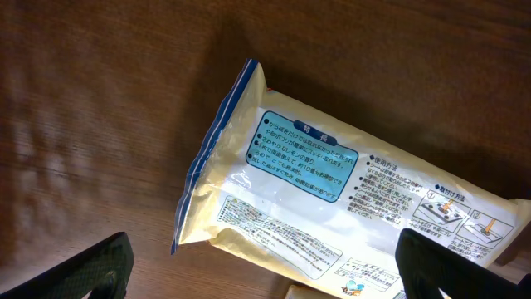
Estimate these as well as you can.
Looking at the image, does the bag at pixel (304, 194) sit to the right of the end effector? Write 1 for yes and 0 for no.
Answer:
1
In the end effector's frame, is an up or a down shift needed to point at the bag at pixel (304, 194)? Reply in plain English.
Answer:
For pointing at the bag at pixel (304, 194), the required vertical shift in the gripper's frame is down.
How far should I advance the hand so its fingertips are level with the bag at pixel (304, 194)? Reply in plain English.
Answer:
Moving straight along its axis, the tool tip reaches the level of the bag at pixel (304, 194) after 6.2 cm.
